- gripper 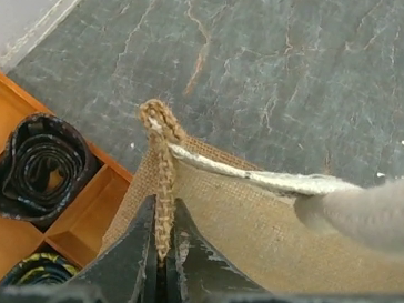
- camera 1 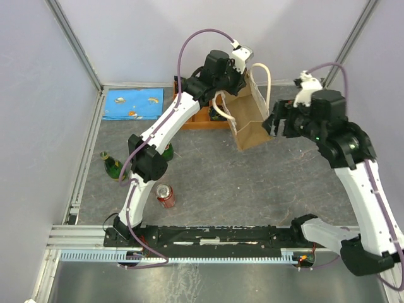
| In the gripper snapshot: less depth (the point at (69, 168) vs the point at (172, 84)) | the point at (69, 168) |
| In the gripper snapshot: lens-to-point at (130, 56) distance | 47.8 cm |
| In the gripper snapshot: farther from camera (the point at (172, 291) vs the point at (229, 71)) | the point at (229, 71) |
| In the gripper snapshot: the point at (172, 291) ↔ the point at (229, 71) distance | 42.4 cm |
